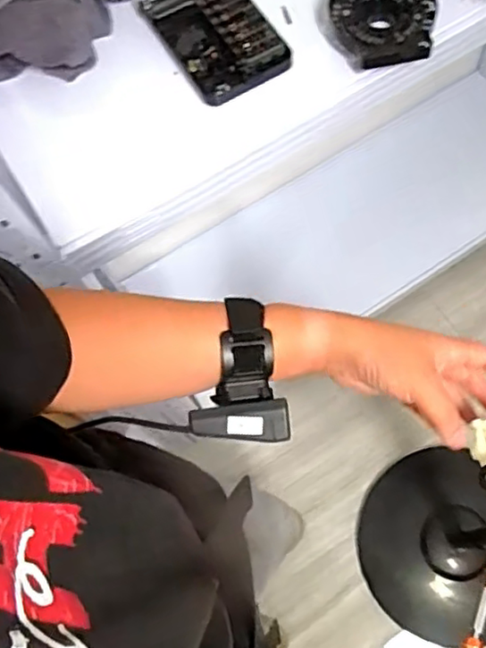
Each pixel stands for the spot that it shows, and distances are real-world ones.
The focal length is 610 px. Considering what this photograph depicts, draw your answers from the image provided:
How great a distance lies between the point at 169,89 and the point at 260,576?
581 millimetres

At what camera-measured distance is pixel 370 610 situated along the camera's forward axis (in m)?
1.294

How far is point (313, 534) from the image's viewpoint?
54.30 inches

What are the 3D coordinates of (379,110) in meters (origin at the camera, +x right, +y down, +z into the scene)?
(0.369, -0.559, 1.577)

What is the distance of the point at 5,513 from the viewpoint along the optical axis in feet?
0.901

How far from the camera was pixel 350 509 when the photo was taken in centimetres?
137.5

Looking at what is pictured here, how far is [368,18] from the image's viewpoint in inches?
26.29

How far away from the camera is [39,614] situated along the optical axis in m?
0.273

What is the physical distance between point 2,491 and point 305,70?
0.566 metres

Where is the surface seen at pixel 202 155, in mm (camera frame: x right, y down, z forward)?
(-42, -200, 747)

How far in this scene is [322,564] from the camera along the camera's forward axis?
135.8 cm

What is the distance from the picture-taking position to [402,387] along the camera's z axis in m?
0.421

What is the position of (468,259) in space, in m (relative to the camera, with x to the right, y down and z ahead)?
(0.586, -0.162, 1.501)

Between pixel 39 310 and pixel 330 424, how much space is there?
44.76 inches

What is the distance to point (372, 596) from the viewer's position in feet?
4.295

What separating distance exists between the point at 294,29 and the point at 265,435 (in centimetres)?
51.2
